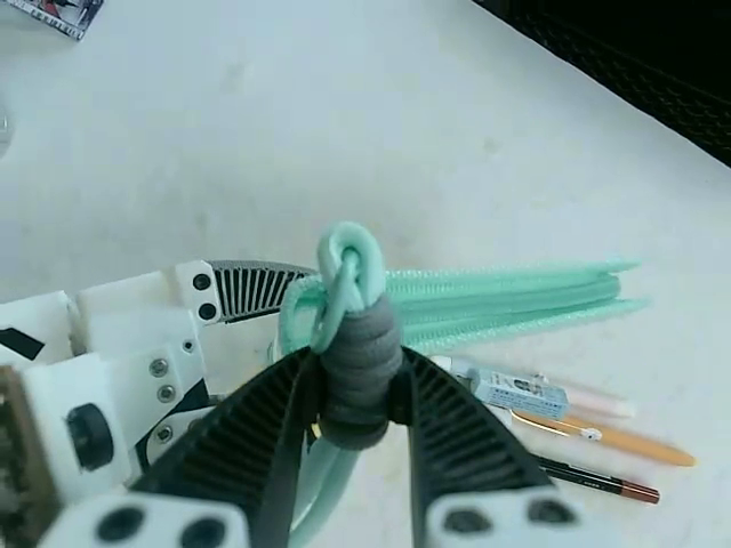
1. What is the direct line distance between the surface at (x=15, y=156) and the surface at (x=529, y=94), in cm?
39.3 cm.
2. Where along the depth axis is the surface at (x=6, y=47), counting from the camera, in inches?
15.7 in.
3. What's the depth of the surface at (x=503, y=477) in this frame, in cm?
8.5 cm.
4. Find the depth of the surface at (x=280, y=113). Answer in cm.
40.1 cm.
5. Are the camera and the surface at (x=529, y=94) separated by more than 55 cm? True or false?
False.
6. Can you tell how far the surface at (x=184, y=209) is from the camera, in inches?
14.4 in.
